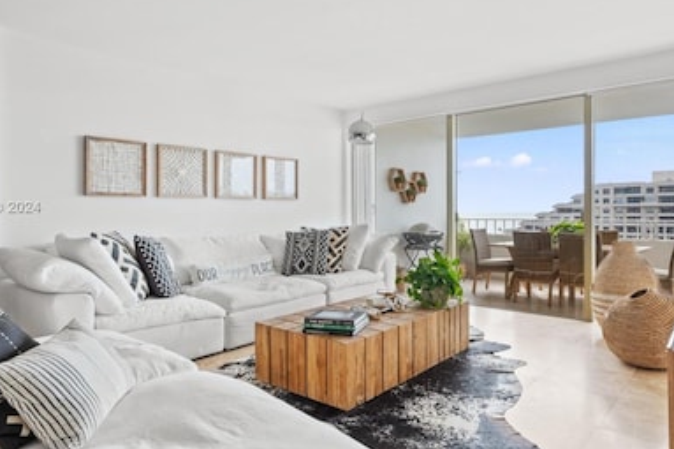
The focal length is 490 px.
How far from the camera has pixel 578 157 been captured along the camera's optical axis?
4.54m

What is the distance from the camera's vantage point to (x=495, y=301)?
17.8 ft

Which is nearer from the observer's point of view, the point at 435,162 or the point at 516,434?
the point at 516,434

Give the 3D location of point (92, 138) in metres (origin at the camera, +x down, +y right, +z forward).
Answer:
(-0.71, -1.96, 4.14)

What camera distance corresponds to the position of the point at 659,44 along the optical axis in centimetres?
370

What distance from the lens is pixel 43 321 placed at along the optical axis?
3081 mm

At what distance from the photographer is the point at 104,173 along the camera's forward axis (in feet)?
13.9

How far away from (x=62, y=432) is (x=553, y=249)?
4788 millimetres

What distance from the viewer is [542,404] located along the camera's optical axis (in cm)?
254

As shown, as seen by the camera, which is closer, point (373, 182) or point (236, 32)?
point (236, 32)

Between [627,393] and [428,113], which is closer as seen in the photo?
[627,393]

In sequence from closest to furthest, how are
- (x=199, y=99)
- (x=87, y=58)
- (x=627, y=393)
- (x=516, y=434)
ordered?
(x=516, y=434), (x=627, y=393), (x=87, y=58), (x=199, y=99)

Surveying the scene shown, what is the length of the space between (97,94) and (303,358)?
2981 millimetres

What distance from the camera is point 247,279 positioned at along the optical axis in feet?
14.6

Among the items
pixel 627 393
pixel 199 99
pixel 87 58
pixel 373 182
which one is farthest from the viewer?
pixel 373 182

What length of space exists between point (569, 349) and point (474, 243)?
2.39 m

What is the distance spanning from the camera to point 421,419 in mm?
2384

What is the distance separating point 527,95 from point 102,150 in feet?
12.8

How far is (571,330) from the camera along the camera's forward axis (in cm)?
403

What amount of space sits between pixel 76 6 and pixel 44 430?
2911 millimetres

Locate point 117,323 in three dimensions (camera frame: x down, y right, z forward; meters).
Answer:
(0.60, -1.33, 3.15)

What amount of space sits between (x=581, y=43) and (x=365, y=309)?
2723 millimetres

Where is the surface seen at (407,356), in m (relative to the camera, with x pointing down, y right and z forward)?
(0.76, 0.42, 2.82)
